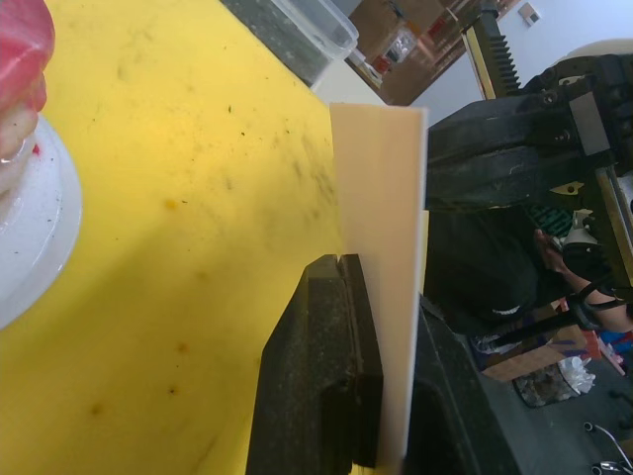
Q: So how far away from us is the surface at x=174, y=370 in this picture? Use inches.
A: 5.2 in
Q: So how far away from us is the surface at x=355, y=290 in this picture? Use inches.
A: 2.9 in
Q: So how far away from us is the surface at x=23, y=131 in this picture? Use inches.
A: 3.8 in
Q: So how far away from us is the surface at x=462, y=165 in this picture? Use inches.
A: 4.3 in
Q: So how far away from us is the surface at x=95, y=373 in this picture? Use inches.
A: 4.5 in
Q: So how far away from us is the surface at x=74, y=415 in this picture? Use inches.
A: 4.2 in
